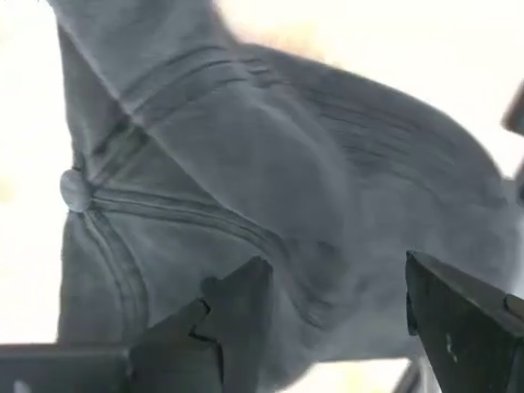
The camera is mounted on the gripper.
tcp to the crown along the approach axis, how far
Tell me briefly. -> 5.0 centimetres along the approach axis.
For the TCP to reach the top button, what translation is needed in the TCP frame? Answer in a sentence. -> It needs 10.6 centimetres to the left, 0.9 centimetres up and 4.3 centimetres forward.
